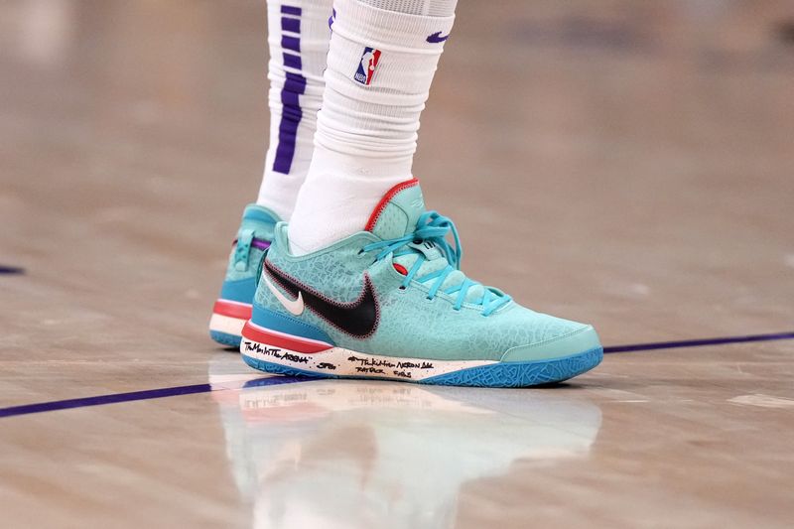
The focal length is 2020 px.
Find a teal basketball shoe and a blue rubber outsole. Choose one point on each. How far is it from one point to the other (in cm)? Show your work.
Teal basketball shoe: pixel (404, 311), depth ≈ 179.6 cm
Blue rubber outsole: pixel (474, 374), depth ≈ 178.5 cm
Gap across the image ≈ 8.4 cm
Depth gap = 179.6 - 178.5 = 1.1 cm
Total distance = √(gap across the image² + depth gap²) = √(8.4² + 1.1²) = 8.5 cm
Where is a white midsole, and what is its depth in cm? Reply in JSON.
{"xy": [357, 362], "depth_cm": 180.6}
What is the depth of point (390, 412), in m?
1.672
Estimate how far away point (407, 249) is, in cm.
182.2
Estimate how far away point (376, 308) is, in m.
1.798
